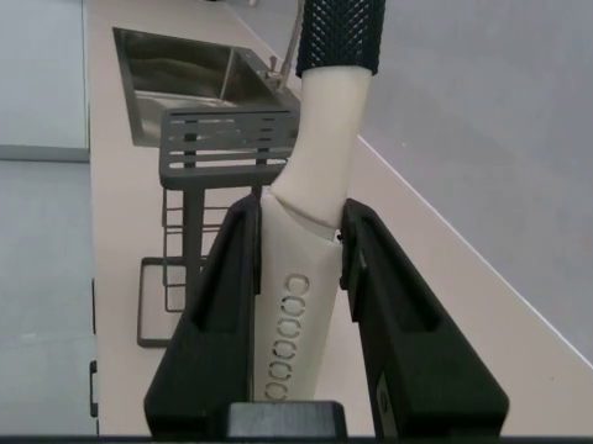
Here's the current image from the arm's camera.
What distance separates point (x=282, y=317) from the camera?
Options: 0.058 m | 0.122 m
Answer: 0.122 m
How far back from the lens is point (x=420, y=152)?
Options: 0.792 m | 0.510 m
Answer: 0.792 m
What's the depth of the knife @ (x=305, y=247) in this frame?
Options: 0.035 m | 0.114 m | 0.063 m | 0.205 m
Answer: 0.114 m
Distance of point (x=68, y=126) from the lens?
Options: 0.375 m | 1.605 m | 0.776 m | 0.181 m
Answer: 1.605 m
